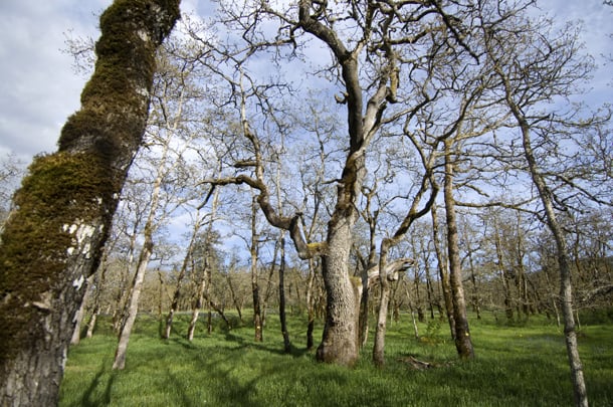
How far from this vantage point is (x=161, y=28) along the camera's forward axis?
3014mm

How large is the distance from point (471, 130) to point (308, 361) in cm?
890

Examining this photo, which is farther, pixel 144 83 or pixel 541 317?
pixel 541 317

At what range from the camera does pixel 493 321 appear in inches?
1249

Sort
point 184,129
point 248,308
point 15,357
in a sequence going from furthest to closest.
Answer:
point 248,308 > point 184,129 > point 15,357

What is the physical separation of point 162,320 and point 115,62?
109ft

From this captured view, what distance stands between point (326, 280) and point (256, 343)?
10887 millimetres

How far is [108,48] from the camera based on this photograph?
2668mm

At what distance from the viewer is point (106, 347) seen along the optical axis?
599 inches

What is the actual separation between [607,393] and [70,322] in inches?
313

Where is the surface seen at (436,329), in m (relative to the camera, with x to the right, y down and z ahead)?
(5.96, 5.75, 13.70)

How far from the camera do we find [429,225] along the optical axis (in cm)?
2697

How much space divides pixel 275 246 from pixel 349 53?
14.9m

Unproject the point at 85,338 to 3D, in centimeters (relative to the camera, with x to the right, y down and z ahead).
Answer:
(-1438, 878, 1950)

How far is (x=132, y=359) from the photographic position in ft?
36.1

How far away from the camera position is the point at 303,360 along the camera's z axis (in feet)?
27.0

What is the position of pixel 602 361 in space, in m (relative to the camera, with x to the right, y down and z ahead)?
(9.02, 4.81, 9.12)

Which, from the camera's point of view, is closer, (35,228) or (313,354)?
(35,228)

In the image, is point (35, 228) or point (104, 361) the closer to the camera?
point (35, 228)

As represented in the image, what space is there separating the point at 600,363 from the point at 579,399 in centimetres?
736

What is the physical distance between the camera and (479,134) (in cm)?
938

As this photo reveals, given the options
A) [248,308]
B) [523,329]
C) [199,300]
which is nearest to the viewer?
[199,300]

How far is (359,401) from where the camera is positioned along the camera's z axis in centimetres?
473
